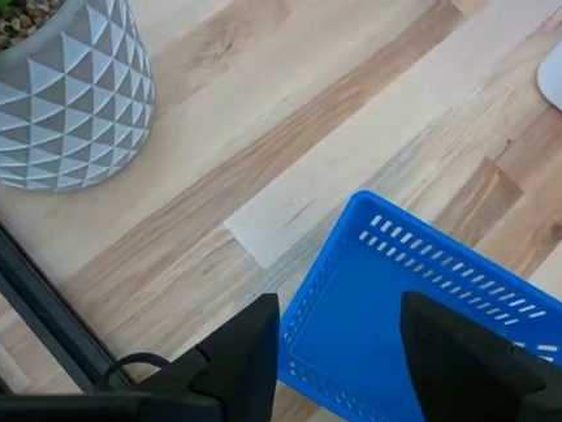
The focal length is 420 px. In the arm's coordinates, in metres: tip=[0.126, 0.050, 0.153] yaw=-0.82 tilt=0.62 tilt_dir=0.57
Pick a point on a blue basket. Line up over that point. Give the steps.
Blue basket: at (388, 255)
Spot straight below the gripper: (284, 334)
Error right in the image ~ 0.070 m
Error up in the image ~ 0.051 m
Image right, in the arm's axes = (cos(yaw), sin(yaw)) = (cos(-0.82), sin(-0.82)) = (0.682, -0.731)
Image up, in the arm's axes = (-sin(yaw), cos(yaw)) = (0.731, 0.682)
Move = error right * image right + error up * image up = 0.070 * (0.682, -0.731) + 0.051 * (0.731, 0.682) = (0.085, -0.016) m
Goal = tip + move = (0.126, 0.050) + (0.085, -0.016) = (0.211, 0.034) m
Distance to move = sqrt(0.085**2 + (-0.016)**2) = 0.086 m
Already lined up (within 0.02 m)? 0.086 >= 0.02, so no
